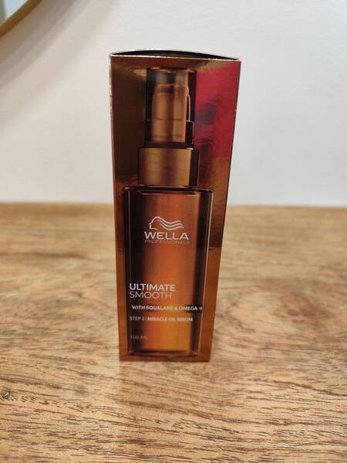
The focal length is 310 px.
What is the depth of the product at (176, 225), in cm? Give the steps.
Edge pixels: (174, 50), (174, 359)
Physical size ≈ 17.9 cm
Size in pixels = 359 − 50 = 309 px
Distance from the camera = focal length × physical size / size in pixels = 310 × 17.9 / 309 = 18.0 cm
